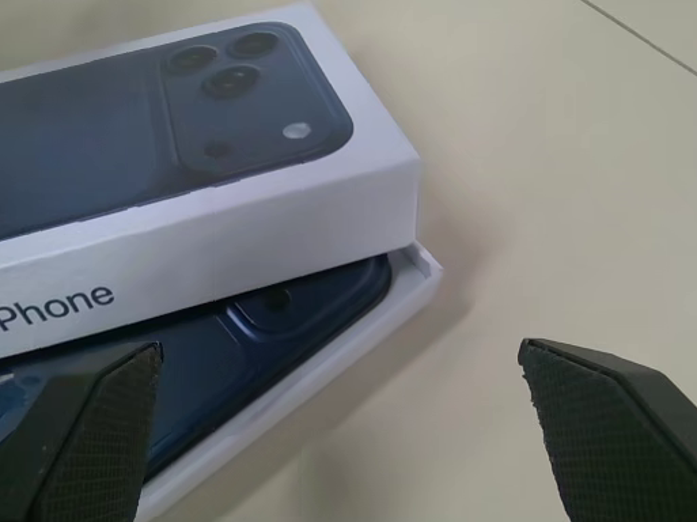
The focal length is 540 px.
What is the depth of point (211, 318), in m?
0.142
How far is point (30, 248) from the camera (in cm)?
12.1
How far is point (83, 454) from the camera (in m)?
0.067
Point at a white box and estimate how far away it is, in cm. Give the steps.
Pixel: (417, 273)
Opposite edges: (152, 520), (432, 257)
Size in pixels = √((432 - 152)² + (520 - 257)²) = 384 px
Actual size ≈ 10.1 cm
Depth = focal length · actual size / size in pixels = 540 · 10.1 / 384 = 14.2 cm
